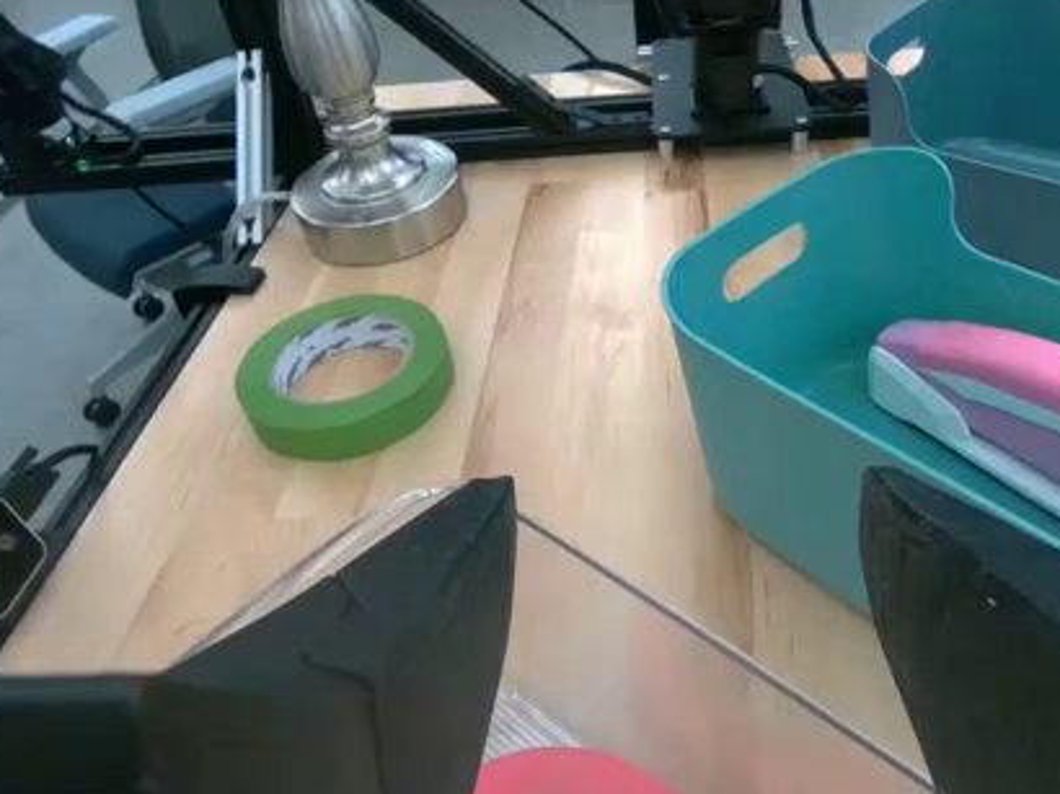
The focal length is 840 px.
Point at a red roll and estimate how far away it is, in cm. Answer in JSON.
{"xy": [539, 777], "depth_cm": 28.3}
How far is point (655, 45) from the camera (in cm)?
78.4
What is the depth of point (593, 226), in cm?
60.9
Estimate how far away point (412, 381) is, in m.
0.457
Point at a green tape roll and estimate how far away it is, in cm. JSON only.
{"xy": [350, 428], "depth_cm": 44.0}
